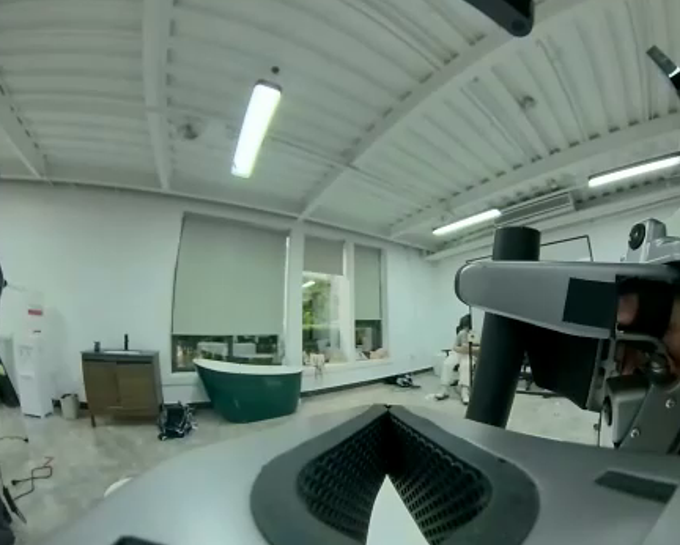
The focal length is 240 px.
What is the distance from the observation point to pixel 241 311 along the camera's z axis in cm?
330.8

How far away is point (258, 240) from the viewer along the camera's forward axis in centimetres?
357.3

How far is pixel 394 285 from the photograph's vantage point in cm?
453.6

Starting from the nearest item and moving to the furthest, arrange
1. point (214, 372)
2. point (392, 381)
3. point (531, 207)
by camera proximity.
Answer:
point (214, 372) → point (531, 207) → point (392, 381)

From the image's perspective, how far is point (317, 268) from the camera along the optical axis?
394.0 centimetres

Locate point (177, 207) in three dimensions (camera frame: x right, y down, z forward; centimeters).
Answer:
(-222.0, -89.2, 299.6)

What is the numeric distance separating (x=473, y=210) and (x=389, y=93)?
2.58 metres

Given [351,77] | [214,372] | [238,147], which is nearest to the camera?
[351,77]

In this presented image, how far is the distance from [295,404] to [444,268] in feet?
13.36

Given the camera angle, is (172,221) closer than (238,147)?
No

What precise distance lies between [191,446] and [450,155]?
3.85 metres

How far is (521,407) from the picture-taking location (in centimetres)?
202.0

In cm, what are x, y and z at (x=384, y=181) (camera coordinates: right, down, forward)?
(51.9, -110.8, 278.0)

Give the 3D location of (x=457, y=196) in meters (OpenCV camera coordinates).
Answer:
(1.658, -1.141, 3.112)

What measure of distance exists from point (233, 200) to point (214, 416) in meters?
2.69

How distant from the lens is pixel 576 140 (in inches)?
63.35

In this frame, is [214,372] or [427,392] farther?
[427,392]

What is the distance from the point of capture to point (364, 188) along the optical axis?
10.410 feet

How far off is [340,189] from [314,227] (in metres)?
0.93

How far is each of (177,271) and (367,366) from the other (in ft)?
10.62

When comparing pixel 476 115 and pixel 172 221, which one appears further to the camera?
pixel 172 221

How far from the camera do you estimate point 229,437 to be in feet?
6.39

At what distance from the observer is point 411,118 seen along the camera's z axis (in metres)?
1.76
